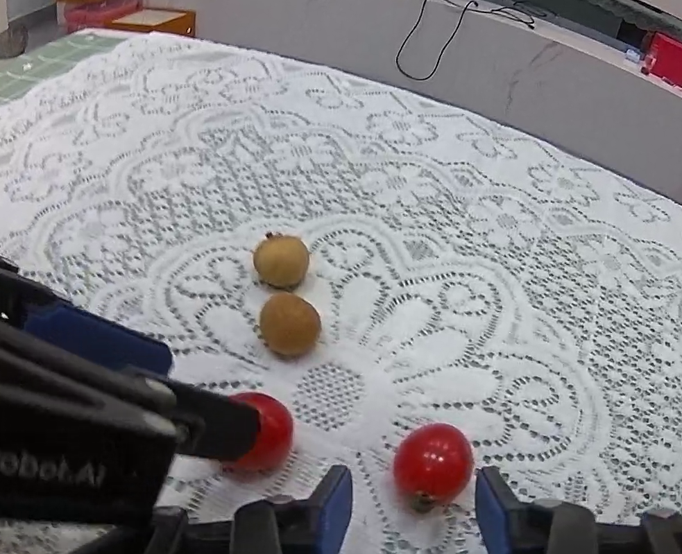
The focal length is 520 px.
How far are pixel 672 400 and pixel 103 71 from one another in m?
0.575

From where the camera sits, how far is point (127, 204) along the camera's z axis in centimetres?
30.7

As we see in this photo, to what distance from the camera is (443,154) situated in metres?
0.386

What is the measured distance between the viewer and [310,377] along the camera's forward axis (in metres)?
0.223

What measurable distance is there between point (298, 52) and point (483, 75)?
610mm

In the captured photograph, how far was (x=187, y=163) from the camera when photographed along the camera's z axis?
0.345m

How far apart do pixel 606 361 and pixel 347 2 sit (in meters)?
1.493

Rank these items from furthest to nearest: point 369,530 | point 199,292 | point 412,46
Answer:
point 412,46
point 199,292
point 369,530

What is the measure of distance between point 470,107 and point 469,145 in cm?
115.8

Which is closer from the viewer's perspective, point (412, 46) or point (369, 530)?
point (369, 530)

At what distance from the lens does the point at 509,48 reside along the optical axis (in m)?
1.297

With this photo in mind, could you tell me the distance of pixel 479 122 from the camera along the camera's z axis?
441mm

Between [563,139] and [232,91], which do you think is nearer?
[232,91]

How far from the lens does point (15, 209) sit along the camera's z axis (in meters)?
0.300

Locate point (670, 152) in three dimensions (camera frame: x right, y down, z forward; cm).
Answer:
(89.3, -38.5, 121.5)

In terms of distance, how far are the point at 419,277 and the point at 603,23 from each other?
1.558m

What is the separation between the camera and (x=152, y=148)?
360 mm

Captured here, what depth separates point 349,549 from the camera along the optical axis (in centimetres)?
16.7

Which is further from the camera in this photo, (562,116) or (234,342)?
(562,116)

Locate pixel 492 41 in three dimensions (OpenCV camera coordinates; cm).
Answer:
(39.3, -67.4, 130.9)

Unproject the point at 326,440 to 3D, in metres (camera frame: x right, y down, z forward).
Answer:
(-0.007, 0.065, 0.200)

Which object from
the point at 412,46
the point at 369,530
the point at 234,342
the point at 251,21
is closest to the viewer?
the point at 369,530

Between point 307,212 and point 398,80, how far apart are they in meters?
1.338
